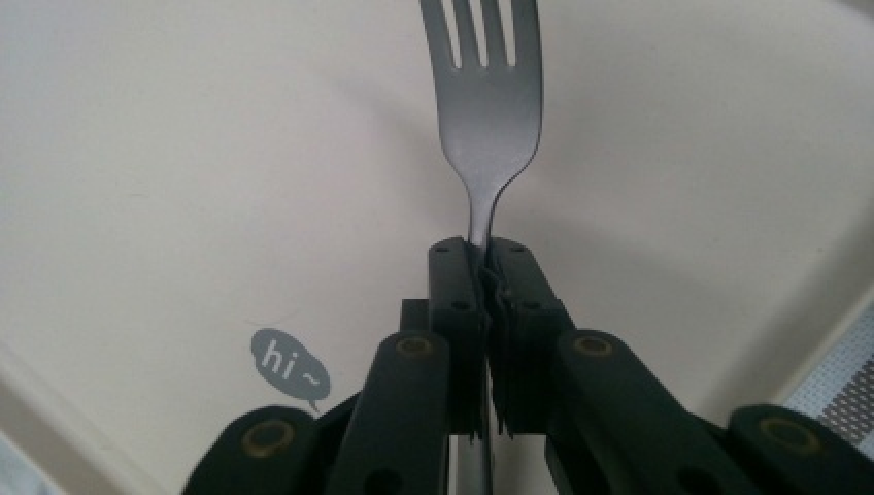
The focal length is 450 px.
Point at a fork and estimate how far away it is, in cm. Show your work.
Location: (489, 89)
Edges: (439, 132), (541, 117)
Size in pixels = √((541 − 439)² + (132 − 117)²) = 103 px
Real size ≈ 2.1 cm
Distance = focal length × real size ÷ size in pixels = 450 × 2.1 ÷ 103 = 9.2 cm
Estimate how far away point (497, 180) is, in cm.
9.6
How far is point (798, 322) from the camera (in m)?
0.120
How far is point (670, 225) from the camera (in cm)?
12.7
